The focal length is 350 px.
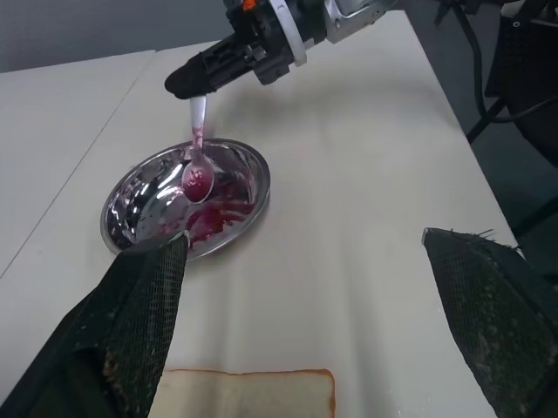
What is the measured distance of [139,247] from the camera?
79 mm

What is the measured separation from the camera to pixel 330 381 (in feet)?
0.60

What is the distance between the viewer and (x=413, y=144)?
29.9 centimetres

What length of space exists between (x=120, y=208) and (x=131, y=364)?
0.24 meters

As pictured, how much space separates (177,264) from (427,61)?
0.39 metres

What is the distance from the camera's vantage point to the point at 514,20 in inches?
9.98

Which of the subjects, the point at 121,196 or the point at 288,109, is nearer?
the point at 121,196

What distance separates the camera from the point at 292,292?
8.91 inches

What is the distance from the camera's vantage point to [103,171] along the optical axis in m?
0.36

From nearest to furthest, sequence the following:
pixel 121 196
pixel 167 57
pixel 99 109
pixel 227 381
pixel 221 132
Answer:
pixel 227 381, pixel 121 196, pixel 221 132, pixel 99 109, pixel 167 57

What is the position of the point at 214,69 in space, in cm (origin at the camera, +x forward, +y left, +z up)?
(27.7, 5.2, 11.4)

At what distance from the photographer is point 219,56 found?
27.4 centimetres

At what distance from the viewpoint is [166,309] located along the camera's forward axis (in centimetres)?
8.2

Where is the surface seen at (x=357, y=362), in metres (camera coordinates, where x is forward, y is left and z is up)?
(0.189, -0.043, -0.083)

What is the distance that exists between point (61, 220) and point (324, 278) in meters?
0.25

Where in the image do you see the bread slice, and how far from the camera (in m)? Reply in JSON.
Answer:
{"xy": [243, 394], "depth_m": 0.185}

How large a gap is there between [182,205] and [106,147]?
17.0 centimetres

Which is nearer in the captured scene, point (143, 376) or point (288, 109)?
point (143, 376)

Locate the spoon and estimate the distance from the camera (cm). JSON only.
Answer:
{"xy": [196, 152], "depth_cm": 30.6}
